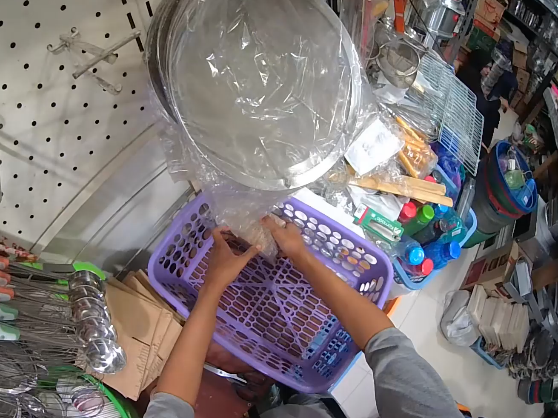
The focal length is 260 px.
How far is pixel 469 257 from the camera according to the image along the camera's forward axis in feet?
4.886

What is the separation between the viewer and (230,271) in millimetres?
482

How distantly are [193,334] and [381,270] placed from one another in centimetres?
38.3

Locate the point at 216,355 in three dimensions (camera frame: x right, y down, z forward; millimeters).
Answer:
(-137, 341, 525)

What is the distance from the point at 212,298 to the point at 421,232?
664mm

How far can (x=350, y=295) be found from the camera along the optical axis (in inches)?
16.49

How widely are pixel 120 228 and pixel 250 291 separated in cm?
33.1

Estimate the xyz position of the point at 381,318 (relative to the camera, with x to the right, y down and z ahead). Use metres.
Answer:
(0.172, 0.179, 0.381)

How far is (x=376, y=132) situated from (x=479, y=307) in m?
1.240

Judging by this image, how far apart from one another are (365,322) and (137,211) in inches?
19.10

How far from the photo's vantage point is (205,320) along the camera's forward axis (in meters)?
0.410

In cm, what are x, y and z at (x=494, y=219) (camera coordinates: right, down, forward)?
(106.0, 5.0, 95.1)

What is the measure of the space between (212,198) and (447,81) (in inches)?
43.46

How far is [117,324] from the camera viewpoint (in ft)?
1.280

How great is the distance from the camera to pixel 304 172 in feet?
1.163

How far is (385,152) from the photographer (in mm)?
664

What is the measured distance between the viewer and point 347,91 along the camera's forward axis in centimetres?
35.8

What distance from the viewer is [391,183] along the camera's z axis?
662mm
